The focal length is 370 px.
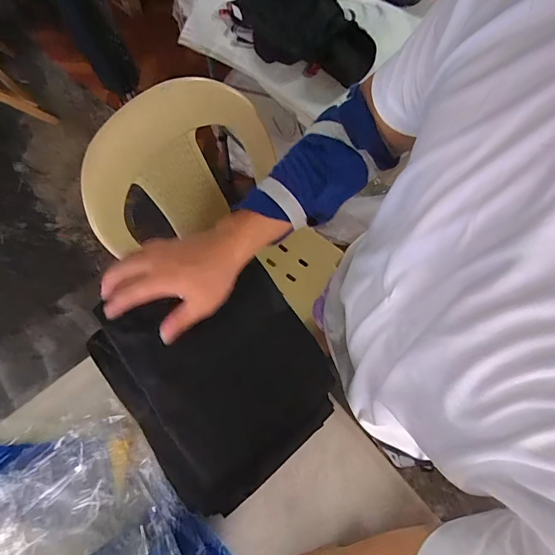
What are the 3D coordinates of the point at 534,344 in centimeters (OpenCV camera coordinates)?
(12.6, 3.3, 18.3)

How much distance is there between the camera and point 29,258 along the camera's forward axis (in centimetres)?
154.0

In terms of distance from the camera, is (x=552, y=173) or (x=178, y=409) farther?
(x=178, y=409)

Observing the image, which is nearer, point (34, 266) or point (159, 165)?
point (159, 165)

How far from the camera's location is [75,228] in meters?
1.60

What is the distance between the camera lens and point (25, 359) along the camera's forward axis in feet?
4.40

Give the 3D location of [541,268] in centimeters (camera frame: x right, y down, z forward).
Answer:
(12.8, -0.4, 18.2)

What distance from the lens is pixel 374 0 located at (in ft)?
3.06

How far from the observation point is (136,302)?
40.3cm

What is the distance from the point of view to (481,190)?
0.722 feet

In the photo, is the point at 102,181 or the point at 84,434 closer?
the point at 84,434

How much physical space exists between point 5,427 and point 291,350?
0.45m

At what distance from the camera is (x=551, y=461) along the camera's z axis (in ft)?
0.56

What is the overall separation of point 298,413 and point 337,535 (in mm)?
193

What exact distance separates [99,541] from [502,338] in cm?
54.8

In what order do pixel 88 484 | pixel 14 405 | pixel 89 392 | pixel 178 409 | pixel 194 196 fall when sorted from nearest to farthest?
pixel 178 409 < pixel 88 484 < pixel 89 392 < pixel 194 196 < pixel 14 405

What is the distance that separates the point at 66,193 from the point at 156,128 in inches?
50.35

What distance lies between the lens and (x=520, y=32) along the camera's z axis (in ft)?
0.66

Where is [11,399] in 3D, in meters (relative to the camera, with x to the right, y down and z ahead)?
(-0.938, 0.431, 1.317)

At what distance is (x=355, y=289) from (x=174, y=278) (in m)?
0.21

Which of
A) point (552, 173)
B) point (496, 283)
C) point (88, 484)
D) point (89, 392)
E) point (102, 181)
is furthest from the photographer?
point (102, 181)

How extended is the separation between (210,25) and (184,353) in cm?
79.8

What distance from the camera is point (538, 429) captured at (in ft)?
0.59
